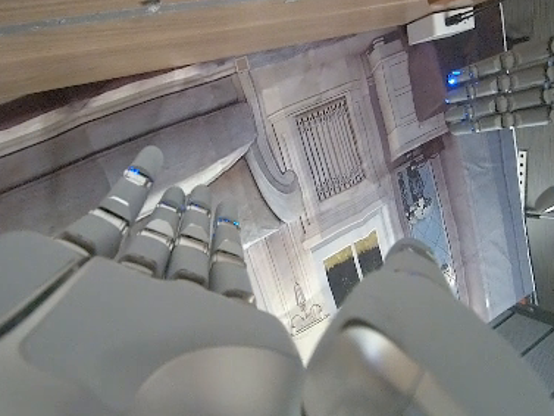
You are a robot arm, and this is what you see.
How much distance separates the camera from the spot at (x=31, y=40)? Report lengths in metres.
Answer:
0.285 meters
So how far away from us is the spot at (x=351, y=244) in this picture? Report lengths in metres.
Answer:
0.803 meters
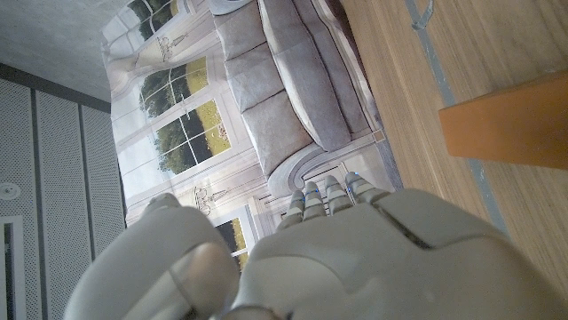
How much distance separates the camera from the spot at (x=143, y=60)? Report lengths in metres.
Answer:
0.730 meters
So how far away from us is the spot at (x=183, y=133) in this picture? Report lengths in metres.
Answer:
0.621 meters
